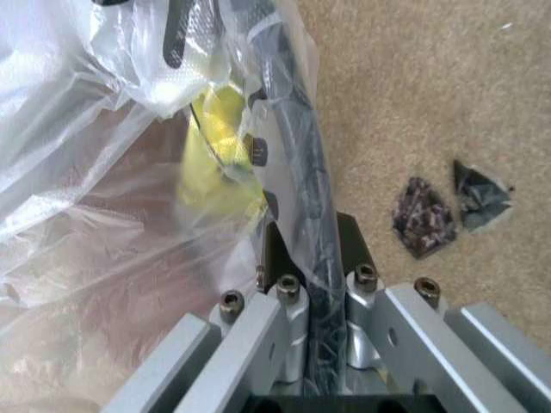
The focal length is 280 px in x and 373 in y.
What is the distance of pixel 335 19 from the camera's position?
0.34m

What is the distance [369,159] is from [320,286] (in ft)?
0.89

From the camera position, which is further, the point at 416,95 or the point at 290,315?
the point at 416,95

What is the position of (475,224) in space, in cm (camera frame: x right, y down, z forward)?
(22.2, 1.3, 30.3)

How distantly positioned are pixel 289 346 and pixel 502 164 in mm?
324

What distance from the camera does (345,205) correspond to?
0.35m

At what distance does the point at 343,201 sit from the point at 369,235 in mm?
43

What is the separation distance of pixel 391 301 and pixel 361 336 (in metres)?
0.02

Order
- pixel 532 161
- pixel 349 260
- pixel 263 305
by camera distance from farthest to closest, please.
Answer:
1. pixel 532 161
2. pixel 349 260
3. pixel 263 305

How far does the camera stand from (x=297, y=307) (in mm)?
89

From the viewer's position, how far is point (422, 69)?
1.034 feet

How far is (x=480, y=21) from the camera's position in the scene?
29.7 cm

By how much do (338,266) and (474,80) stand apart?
31.1 centimetres

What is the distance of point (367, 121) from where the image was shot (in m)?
0.34

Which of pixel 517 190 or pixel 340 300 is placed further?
pixel 517 190

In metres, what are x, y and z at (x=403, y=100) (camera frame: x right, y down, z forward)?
(0.151, -0.095, 0.322)

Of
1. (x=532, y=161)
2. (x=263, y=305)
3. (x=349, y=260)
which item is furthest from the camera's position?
(x=532, y=161)

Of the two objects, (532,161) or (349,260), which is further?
(532,161)

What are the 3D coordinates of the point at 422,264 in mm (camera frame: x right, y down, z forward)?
(174, 48, 324)

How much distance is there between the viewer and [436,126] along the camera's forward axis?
1.029ft

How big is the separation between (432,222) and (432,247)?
0.071ft

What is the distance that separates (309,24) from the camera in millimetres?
349

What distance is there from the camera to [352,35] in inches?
13.20
